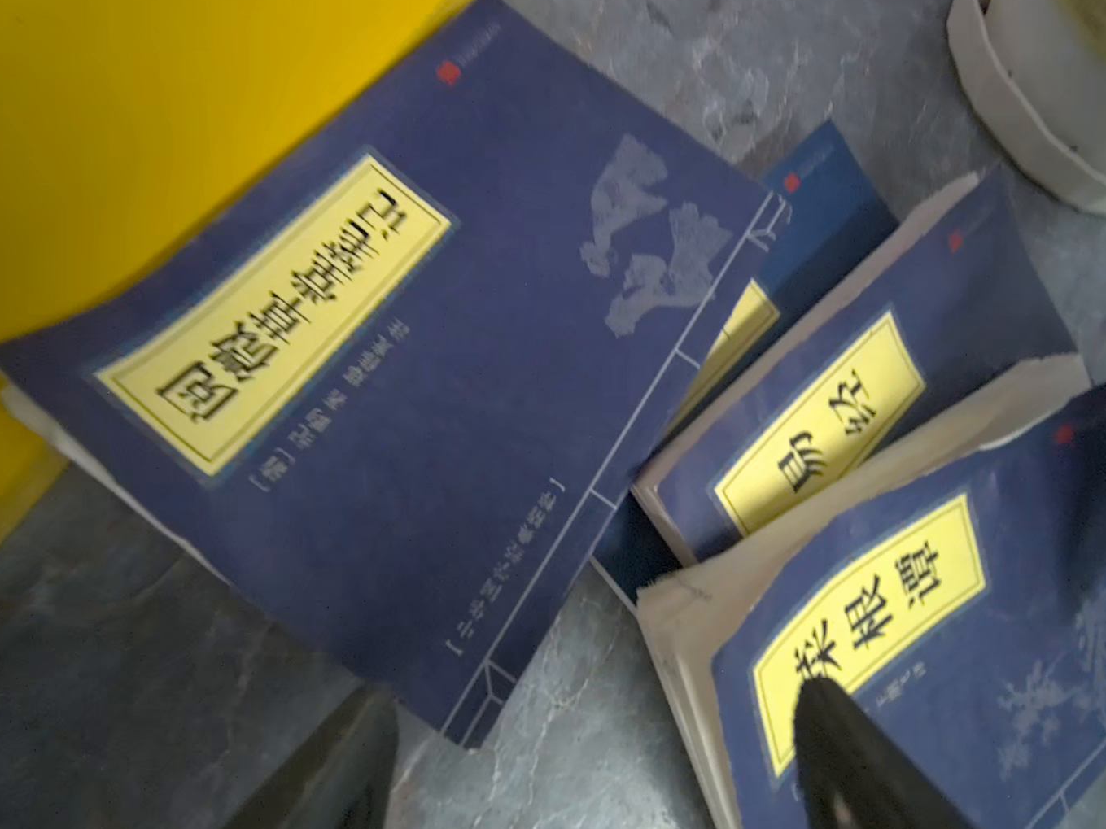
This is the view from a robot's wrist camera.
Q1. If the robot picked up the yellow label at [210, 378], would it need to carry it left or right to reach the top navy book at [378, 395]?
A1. right

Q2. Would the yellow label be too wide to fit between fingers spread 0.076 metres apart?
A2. No.

